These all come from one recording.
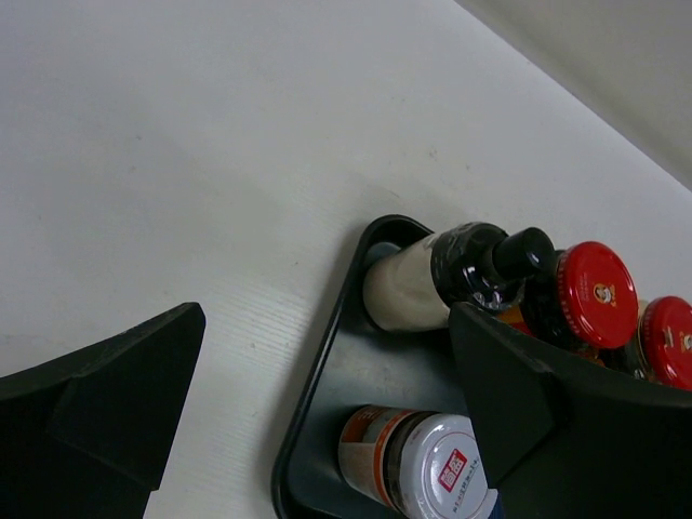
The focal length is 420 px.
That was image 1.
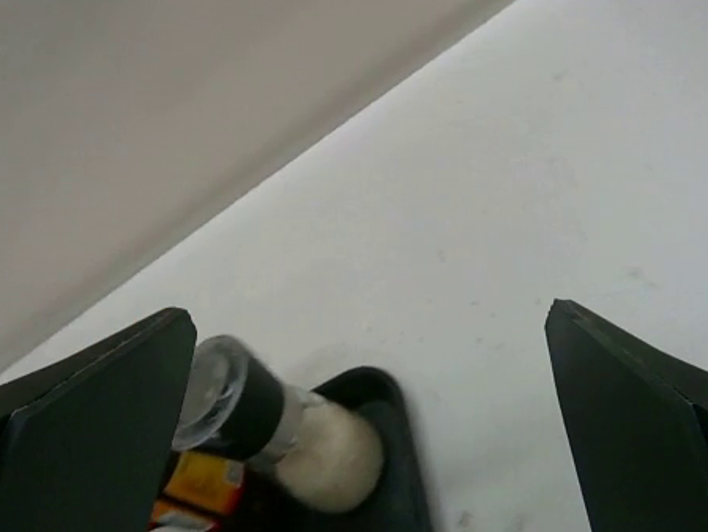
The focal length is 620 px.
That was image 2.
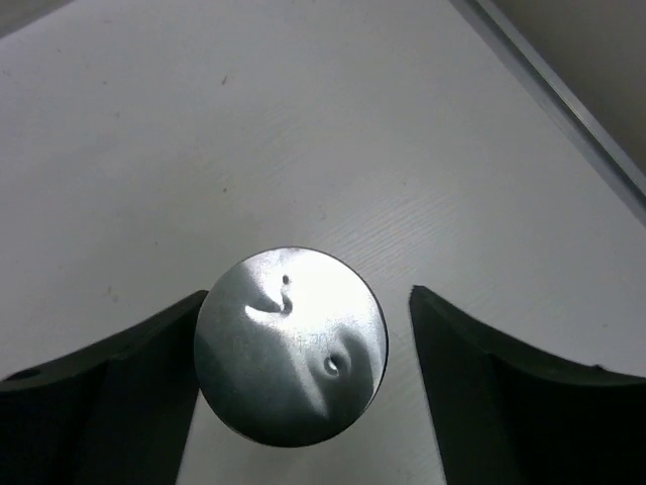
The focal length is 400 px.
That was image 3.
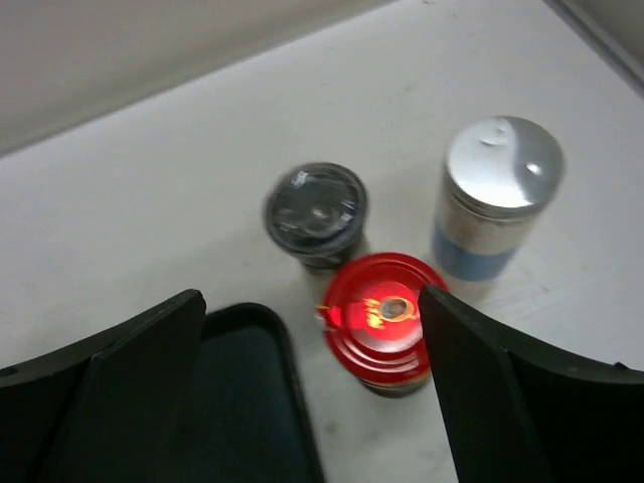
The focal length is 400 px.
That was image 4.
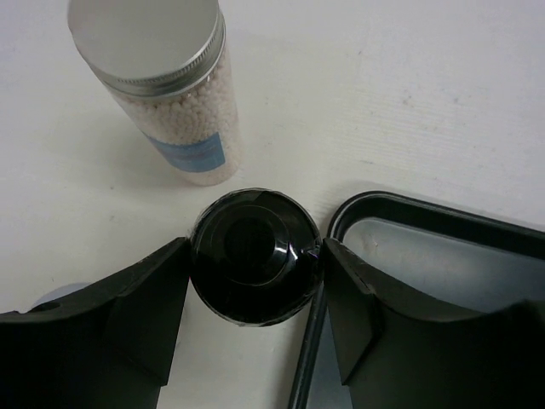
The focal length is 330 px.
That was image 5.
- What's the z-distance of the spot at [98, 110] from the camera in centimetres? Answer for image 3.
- about 30.8 cm
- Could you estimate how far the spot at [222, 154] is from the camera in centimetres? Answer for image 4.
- about 43.2 cm
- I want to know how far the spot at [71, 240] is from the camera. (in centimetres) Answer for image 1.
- about 25.8 cm
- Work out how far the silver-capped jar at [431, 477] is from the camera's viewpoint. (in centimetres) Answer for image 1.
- about 21.9 cm
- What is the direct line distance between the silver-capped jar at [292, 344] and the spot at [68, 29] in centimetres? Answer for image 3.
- about 36.1 cm
